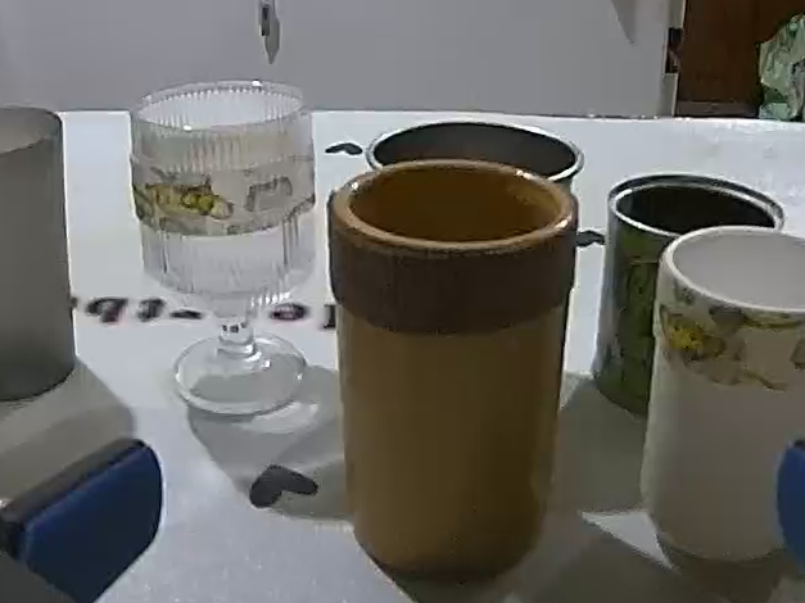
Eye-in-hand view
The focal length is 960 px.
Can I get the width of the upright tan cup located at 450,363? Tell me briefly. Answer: 66 millimeters or so.
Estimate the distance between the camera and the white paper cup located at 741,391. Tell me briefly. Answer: Its depth is about 264 millimeters.
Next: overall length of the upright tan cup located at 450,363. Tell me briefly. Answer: Probably 135 millimeters.
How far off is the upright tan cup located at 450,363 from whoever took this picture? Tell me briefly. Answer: Looks like 262 millimeters.
